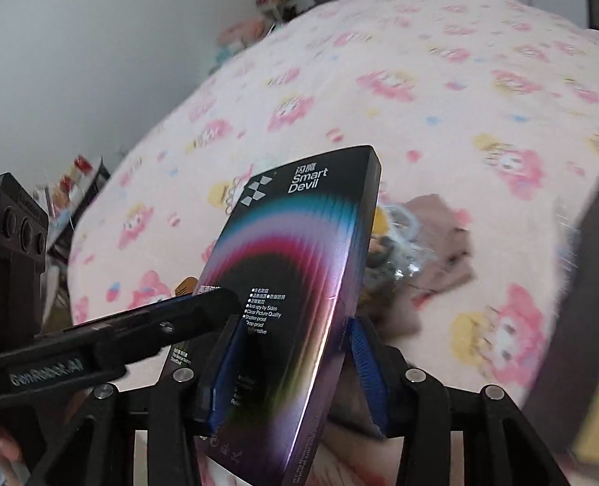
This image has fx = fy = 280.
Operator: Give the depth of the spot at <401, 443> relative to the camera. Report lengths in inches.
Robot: 6.4 in, roughly.
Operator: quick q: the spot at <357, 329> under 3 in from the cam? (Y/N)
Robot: N.
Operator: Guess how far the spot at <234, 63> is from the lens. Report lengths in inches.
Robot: I'd say 27.0 in.
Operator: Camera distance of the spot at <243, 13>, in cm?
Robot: 154.4 cm from the camera.
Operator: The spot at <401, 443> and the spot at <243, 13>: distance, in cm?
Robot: I'd say 239.4 cm.
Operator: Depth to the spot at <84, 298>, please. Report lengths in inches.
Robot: I'd say 13.0 in.
